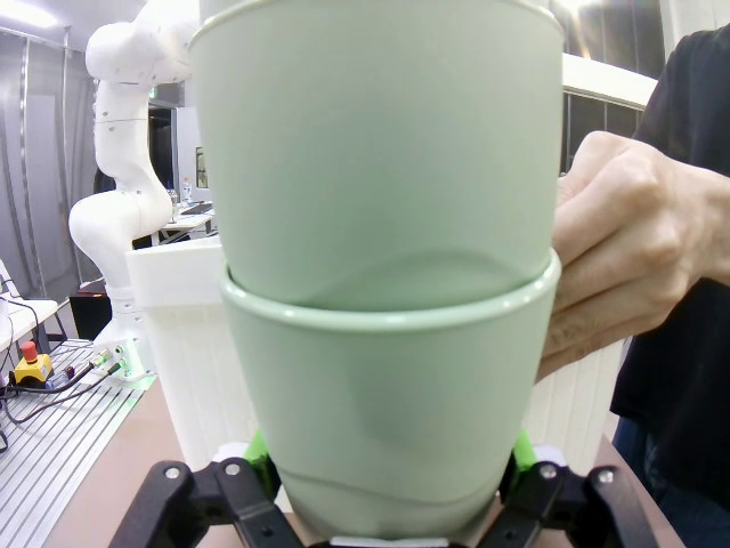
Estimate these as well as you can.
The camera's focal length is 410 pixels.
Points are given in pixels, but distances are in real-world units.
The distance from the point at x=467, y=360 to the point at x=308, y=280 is 0.029 m.
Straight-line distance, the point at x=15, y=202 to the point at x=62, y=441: 3.509 m.
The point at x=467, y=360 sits 0.067 m from the camera.
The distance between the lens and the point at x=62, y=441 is 0.569 m.
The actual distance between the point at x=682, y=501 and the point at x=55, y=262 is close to 4.726 m.
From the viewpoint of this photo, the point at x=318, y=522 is 0.095 m away.
